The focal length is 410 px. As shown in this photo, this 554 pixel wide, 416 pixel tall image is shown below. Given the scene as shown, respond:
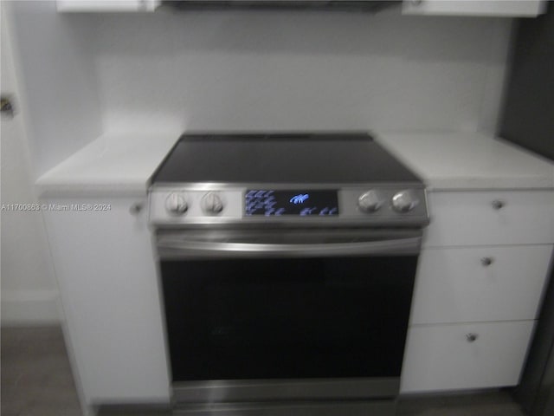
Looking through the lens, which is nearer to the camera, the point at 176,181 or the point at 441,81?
the point at 176,181

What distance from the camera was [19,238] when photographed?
1831mm

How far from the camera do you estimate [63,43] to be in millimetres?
1312

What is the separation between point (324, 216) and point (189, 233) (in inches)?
14.7

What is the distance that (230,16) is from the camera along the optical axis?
154cm

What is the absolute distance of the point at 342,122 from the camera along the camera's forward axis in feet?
5.57

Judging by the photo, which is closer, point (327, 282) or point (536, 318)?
point (327, 282)

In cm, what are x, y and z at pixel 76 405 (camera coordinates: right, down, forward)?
(-75, 74, 153)

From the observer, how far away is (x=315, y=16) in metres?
1.56

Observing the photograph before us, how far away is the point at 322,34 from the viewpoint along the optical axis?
1.58m

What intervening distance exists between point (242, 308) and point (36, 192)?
26.2 inches

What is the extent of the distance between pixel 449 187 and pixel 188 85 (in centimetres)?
104

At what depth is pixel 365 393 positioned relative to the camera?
135cm

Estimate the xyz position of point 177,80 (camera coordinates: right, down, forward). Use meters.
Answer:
(-0.39, -0.50, 1.60)

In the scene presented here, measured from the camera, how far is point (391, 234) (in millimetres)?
1152

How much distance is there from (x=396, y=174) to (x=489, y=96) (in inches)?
31.4

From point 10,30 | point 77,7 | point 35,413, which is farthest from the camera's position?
point 35,413

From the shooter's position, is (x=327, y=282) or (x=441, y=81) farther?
(x=441, y=81)

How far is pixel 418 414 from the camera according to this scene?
1516mm

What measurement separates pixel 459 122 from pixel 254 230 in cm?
111

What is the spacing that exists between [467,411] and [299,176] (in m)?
1.12

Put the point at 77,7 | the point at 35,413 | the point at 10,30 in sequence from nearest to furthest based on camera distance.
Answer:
the point at 10,30 < the point at 77,7 < the point at 35,413

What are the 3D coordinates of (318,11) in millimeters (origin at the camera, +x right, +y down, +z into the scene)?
(155, -741, 1545)
